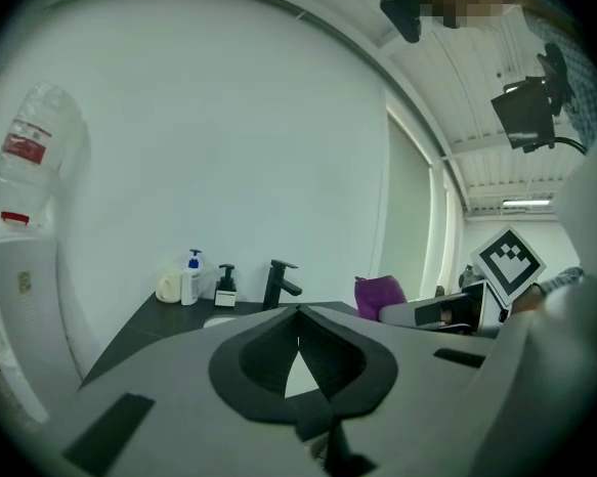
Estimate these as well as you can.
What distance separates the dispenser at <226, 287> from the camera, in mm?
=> 475
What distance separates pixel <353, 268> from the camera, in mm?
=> 827
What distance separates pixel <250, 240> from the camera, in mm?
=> 553
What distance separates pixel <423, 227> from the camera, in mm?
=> 1775
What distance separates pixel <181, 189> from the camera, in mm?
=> 424
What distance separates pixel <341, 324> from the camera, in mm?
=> 81
